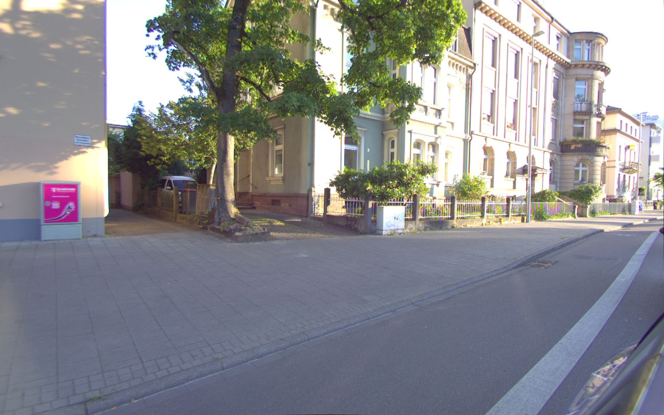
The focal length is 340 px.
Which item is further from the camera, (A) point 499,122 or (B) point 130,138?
(A) point 499,122

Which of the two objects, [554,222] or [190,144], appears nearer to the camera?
[190,144]

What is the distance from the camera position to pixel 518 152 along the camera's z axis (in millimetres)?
26534

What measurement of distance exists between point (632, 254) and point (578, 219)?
13.6m

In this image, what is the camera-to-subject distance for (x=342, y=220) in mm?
12745

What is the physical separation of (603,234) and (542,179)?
53.1ft

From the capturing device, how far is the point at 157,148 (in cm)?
1326

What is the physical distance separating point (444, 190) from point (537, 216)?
21.4 feet

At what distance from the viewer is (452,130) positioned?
20.8m

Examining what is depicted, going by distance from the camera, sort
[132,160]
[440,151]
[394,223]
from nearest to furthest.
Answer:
[394,223] → [440,151] → [132,160]

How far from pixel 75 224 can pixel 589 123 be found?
131 ft

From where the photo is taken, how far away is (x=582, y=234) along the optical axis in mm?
13592

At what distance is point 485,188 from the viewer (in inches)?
837

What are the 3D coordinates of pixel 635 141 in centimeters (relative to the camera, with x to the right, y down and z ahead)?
(4259, -830, 4753)

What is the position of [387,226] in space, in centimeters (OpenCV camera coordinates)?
(204, 75, 1172)

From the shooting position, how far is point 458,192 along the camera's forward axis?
17891mm

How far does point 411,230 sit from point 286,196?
6.12 metres

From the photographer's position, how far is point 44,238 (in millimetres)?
7903

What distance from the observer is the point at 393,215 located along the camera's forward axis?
11.9 meters

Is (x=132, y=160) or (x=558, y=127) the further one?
(x=558, y=127)

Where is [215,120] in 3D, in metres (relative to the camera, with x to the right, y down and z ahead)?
(-2.92, -2.08, 8.98)

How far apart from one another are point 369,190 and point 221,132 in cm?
507

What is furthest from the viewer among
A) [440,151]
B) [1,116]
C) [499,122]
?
[499,122]
